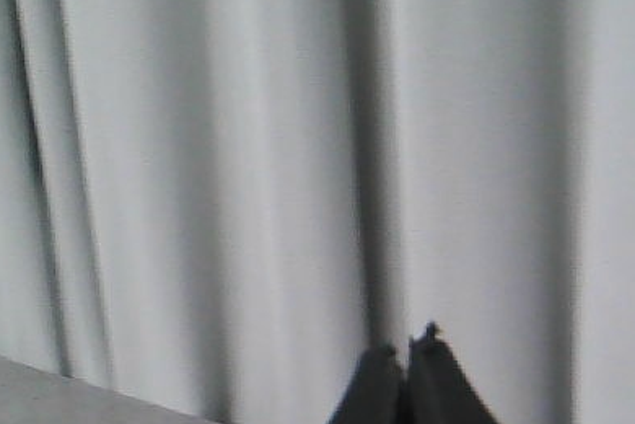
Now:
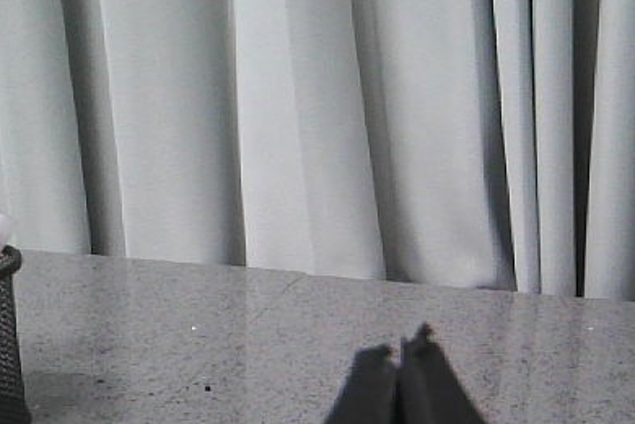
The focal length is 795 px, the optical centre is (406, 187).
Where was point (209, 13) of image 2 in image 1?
[541, 169]
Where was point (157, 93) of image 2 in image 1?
[464, 278]
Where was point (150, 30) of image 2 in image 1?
[460, 195]
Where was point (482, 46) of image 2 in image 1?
out of view
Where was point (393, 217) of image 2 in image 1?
out of view
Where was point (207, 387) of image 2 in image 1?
out of view
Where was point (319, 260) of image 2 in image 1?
out of view
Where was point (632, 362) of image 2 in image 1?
out of view
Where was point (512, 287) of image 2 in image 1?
out of view
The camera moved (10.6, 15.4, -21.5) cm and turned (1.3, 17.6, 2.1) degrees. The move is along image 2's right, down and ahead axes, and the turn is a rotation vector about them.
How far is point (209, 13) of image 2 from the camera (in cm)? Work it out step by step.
In image 1: (541, 169)
Lens distortion: small
With the camera's turn undone = (541, 169) rotated by (-1.3, -17.6, -2.1) degrees = (294, 187)
Shift in y = 187 − 13 = 174 px
Pixels from centre = 187 − 187 = 0 px
Depth = (focal length × move down − pixels from centre × move ahead) ÷ shift = (795 × 15.4 − 0 × (-21.5)) ÷ 174 = (12243 − 0) ÷ 174 = 12243 ÷ 174 = 70.4 cm
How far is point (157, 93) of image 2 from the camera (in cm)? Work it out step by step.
In image 1: (464, 278)
Lens distortion: small
With the camera's turn undone = (464, 278) rotated by (-1.3, -17.6, -2.1) degrees = (220, 301)
Shift in y = 301 − 93 = 208 px
Pixels from centre = 301 − 187 = 114 px
Depth = (focal length × move down − pixels from centre × move ahead) ÷ shift = (795 × 15.4 − 114 × (-21.5)) ÷ 208 = (12243 − (-2451)) ÷ 208 = 14694 ÷ 208 = 70.6 cm
